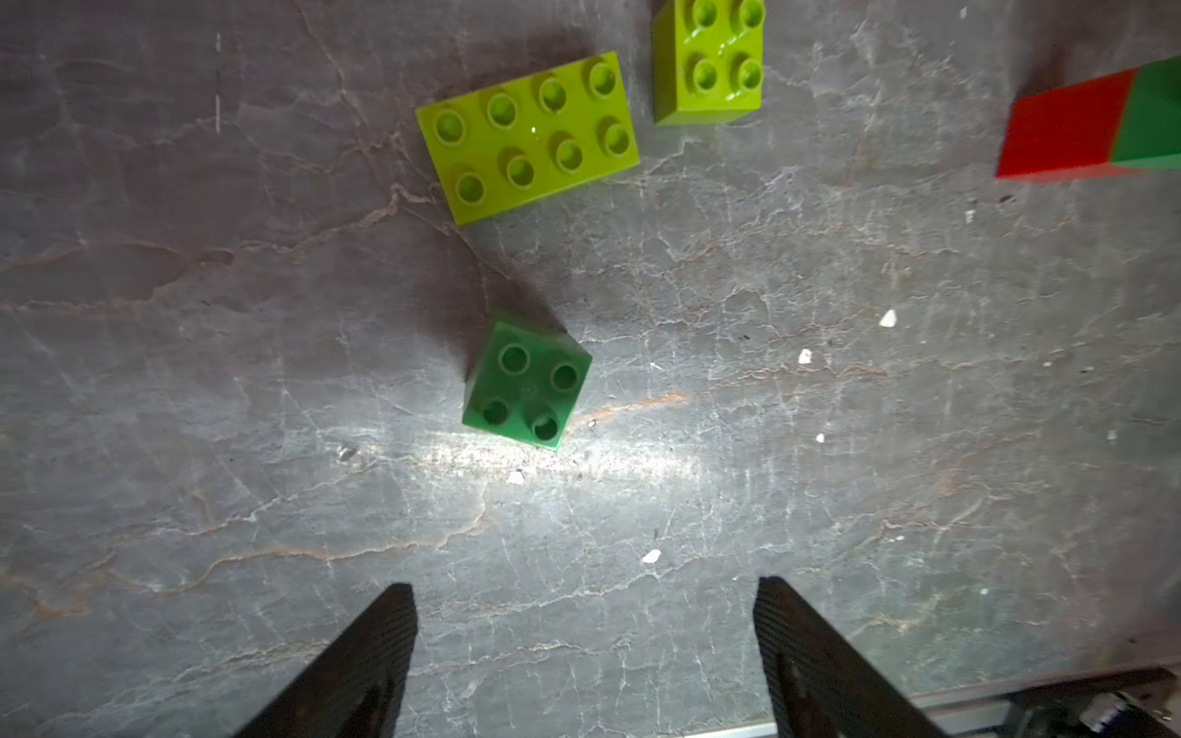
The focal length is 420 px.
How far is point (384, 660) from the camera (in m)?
0.080
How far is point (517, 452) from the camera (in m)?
0.172
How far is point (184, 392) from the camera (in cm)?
13.8
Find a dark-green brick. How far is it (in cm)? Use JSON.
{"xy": [527, 383], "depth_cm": 12.5}
